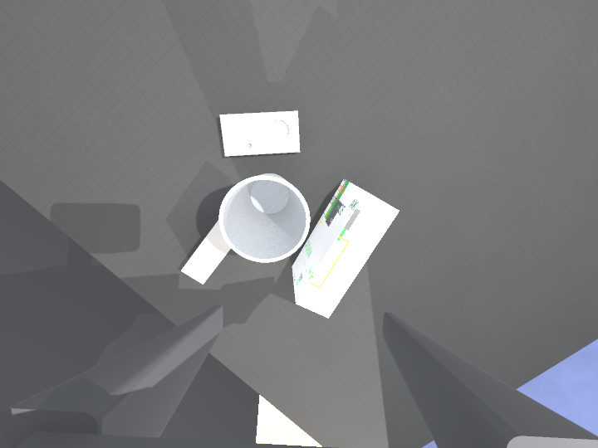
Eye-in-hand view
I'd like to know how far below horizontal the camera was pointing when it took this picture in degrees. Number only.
73

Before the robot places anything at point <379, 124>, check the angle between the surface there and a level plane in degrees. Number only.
0

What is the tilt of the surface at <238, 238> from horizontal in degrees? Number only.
84

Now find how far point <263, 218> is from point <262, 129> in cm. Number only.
9.2

